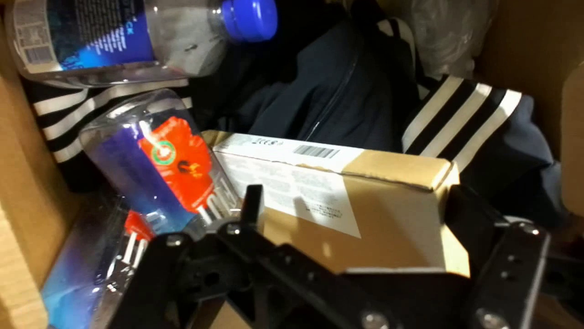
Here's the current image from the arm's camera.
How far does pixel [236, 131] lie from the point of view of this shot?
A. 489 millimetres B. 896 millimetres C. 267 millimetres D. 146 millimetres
C. 267 millimetres
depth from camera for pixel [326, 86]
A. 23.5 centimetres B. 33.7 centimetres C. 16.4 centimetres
A. 23.5 centimetres
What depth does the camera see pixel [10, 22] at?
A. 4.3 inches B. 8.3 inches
B. 8.3 inches
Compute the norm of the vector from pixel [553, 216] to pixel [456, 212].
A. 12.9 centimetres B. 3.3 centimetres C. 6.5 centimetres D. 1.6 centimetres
A. 12.9 centimetres
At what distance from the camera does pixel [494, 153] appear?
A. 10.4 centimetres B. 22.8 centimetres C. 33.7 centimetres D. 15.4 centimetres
B. 22.8 centimetres
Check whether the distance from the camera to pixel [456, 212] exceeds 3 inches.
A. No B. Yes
B. Yes
